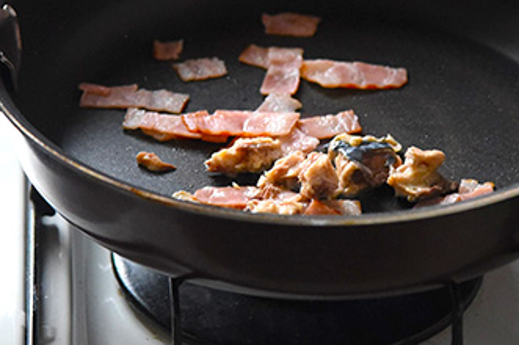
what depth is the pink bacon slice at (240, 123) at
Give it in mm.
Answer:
approx. 834 millimetres
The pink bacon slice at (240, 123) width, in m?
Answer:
approx. 0.011 metres
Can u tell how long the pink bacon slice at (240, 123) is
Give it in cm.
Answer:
approx. 4.8 centimetres
